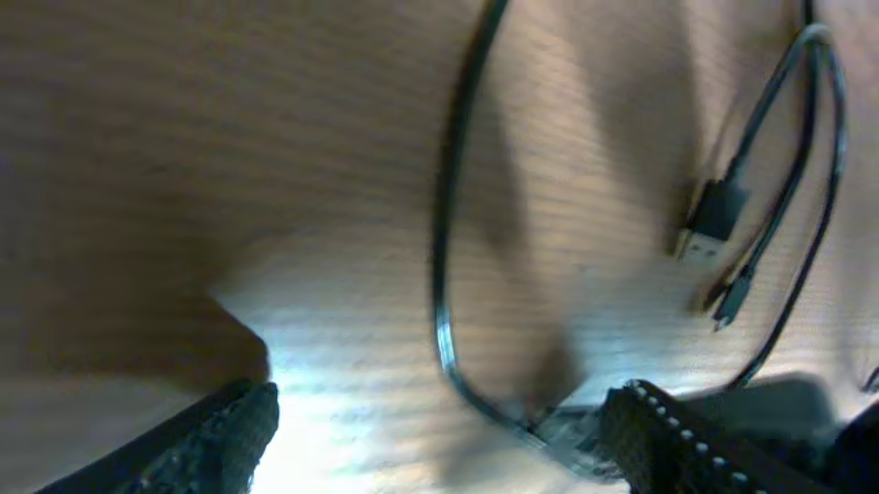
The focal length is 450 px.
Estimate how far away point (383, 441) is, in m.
0.12
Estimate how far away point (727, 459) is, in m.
0.06
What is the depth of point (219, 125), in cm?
8.3
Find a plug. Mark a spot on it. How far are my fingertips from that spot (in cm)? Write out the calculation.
Where the fingertips would meet: at (438, 405), depth ~ 9.5 cm
Plug: at (712, 220), depth ~ 17.0 cm
Ahead = object depth - fingertip depth = 17.0 - 9.5 = 7.5 cm
Right of the fingertips ~ 10.4 cm
Down from the fingertips ~ -4.4 cm
Distance = sqrt(ahead**2 + right**2 + down**2) = sqrt(7.5**2 + 10.4**2 + (-4.4)**2) = 13.6 cm
